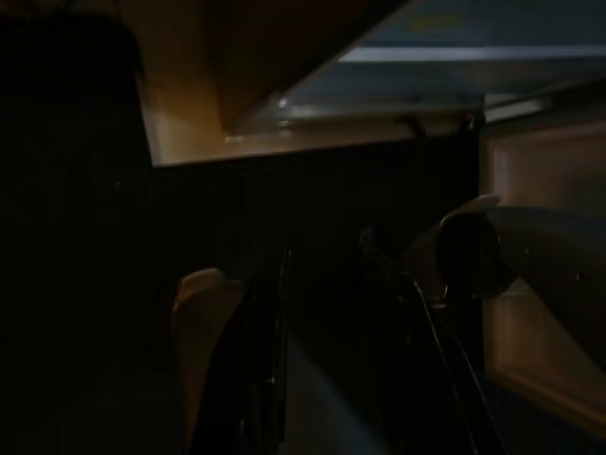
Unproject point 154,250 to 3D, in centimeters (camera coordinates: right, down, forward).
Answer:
(-22.8, 3.6, 58.0)

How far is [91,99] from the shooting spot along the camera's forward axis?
536 millimetres

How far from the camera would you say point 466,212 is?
0.405 m

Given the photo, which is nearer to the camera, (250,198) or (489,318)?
(250,198)

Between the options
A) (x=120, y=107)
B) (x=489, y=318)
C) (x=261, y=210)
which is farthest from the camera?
(x=489, y=318)

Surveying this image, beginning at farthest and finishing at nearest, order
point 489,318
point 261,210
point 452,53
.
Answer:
1. point 489,318
2. point 261,210
3. point 452,53

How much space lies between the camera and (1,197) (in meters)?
0.502

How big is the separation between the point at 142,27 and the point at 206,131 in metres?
0.168

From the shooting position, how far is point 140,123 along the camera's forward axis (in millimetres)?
562

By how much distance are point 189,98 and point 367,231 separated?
15.18 inches

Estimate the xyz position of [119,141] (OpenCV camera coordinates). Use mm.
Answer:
(-268, -122, 553)

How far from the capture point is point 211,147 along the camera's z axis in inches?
23.80

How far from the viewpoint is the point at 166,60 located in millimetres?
568

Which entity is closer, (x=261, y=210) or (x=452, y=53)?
(x=452, y=53)

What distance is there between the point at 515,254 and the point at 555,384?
525 mm

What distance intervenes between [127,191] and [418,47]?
0.437 metres

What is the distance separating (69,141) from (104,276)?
0.194 meters

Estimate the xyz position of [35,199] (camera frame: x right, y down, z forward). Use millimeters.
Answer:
(-365, -37, 518)

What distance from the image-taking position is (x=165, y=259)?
0.586 m

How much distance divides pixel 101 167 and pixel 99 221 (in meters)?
0.077

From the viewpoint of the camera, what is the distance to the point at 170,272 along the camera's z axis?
0.589 m

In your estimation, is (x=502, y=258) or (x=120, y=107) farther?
(x=120, y=107)

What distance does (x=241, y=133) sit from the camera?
0.621m
